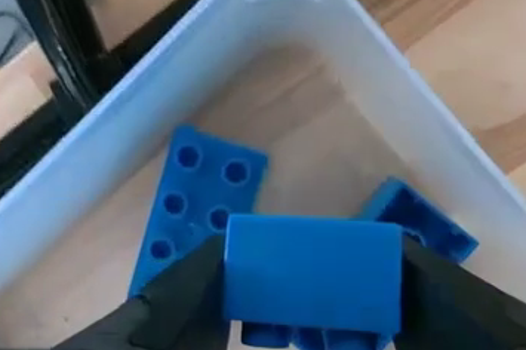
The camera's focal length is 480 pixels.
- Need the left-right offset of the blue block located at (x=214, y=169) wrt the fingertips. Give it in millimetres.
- Best guess: 28 millimetres to the left.
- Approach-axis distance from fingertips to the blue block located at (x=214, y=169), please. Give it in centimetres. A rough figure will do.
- Close to 5 centimetres.
